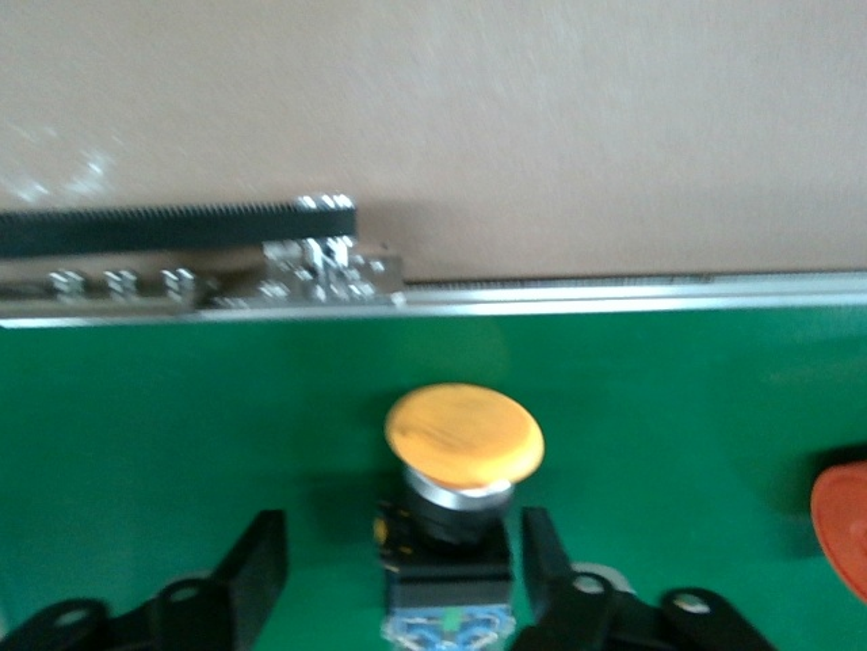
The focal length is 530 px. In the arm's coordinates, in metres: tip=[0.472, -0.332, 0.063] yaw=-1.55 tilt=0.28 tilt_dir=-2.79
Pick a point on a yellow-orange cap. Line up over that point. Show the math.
Yellow-orange cap: pixel (465, 434)
Spot straight below the gripper: (404, 530)
Error right in the picture ≈ 0.017 m
Error up in the picture ≈ 0.042 m
Picture right, in the arm's axes = (cos(yaw), sin(yaw)) = (cos(-1.55), sin(-1.55)) = (0.021, -1.000)
Picture up, in the arm's axes = (-sin(yaw), cos(yaw)) = (1.000, 0.021)
Move = error right × picture right + error up × picture up = 0.017 × (0.021, -1.000) + 0.042 × (1.000, 0.021) = (0.042, -0.016) m
Goal = tip + move = (0.472, -0.332) + (0.042, -0.016) = (0.514, -0.348) m
Length of the move = √(0.042² + (-0.016)²) = 0.045 m
Lined up already (within 0.02 m)? 0.045 ≥ 0.02, so no
